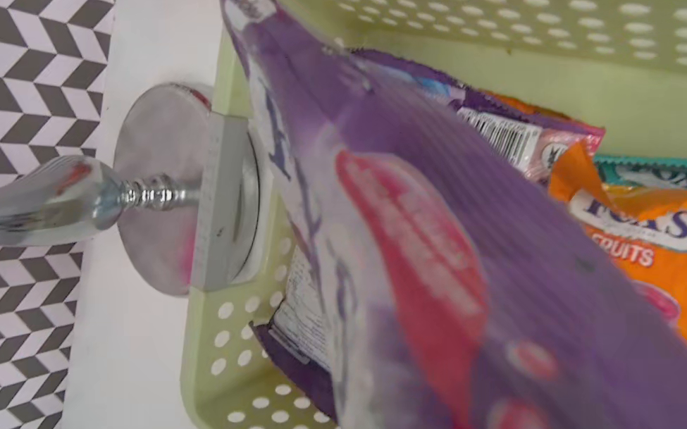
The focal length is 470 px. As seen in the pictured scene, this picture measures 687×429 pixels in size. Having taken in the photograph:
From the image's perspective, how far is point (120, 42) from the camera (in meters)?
0.43

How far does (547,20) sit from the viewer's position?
6.00 inches

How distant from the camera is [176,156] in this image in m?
0.34

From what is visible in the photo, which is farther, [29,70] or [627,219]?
[29,70]

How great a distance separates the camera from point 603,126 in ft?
0.62

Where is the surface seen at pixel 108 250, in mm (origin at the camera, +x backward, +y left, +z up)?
(-457, 208, -31)

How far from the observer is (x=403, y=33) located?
23.9 centimetres

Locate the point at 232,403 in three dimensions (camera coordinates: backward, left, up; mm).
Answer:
(-253, 55, -91)

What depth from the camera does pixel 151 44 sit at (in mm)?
397

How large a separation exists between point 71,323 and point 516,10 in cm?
51.9

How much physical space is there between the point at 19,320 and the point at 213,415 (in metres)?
0.33

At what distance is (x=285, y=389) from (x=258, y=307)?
0.04 meters

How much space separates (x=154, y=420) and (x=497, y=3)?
41.8 centimetres

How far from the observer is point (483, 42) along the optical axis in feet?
0.69

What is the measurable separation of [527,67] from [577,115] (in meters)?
0.03

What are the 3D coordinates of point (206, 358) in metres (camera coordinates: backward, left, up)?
(-0.247, 0.066, -0.067)

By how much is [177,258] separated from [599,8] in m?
0.30

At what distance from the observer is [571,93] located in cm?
19.6

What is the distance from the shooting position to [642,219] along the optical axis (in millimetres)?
136
